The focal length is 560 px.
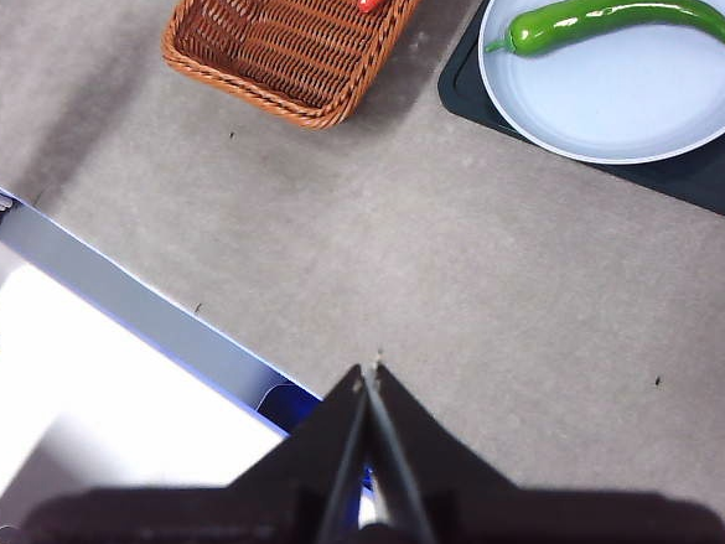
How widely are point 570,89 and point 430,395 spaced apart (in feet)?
0.81

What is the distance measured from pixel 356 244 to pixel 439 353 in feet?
0.35

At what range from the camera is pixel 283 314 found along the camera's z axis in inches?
17.48

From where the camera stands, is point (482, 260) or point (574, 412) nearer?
point (574, 412)

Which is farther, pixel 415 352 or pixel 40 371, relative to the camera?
pixel 40 371

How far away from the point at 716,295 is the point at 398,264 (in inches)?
8.36

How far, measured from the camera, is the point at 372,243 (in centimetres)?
43.7

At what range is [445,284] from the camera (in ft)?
1.35

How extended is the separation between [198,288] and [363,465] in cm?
38.5

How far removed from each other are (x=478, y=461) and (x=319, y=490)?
0.03 metres

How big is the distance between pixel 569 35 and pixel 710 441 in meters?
0.29

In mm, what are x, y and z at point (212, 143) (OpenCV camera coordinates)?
(-135, -116, 506)

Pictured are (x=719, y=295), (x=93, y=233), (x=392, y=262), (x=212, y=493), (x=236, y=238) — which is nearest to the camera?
(x=212, y=493)

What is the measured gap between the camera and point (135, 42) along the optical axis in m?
0.56

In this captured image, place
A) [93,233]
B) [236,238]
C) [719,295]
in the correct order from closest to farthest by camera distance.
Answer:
[719,295]
[236,238]
[93,233]

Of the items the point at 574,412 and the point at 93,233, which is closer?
the point at 574,412

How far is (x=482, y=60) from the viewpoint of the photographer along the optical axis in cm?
41.5

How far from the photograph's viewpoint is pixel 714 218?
1.214 feet

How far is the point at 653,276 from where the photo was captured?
1.221 feet

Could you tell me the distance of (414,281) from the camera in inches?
16.53

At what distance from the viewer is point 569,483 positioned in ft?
1.17

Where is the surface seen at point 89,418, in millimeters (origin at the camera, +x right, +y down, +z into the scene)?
(-224, 120, 464)

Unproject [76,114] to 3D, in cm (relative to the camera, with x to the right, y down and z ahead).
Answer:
(-28.5, -15.7, 56.2)
